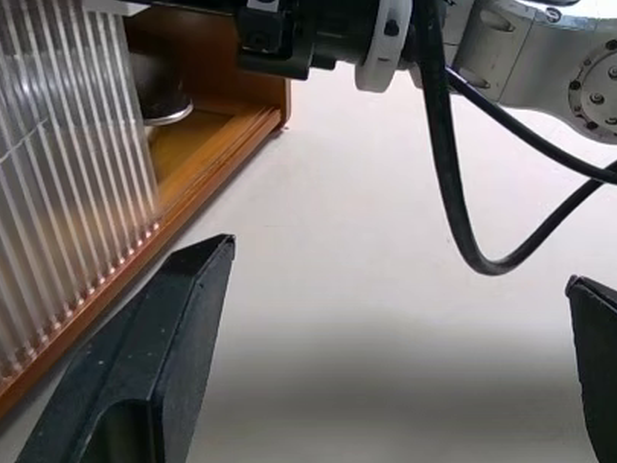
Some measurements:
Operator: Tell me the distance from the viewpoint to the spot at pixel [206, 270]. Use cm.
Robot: 9 cm
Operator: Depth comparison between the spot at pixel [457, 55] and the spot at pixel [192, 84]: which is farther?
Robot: the spot at pixel [192, 84]
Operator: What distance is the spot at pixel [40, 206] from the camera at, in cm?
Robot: 23 cm
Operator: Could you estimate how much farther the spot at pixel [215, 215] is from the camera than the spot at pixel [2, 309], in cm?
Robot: 13 cm
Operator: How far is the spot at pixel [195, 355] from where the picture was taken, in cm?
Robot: 9 cm
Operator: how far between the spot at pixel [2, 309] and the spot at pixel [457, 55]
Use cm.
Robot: 19 cm
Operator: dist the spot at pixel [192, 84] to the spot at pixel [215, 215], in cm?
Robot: 13 cm
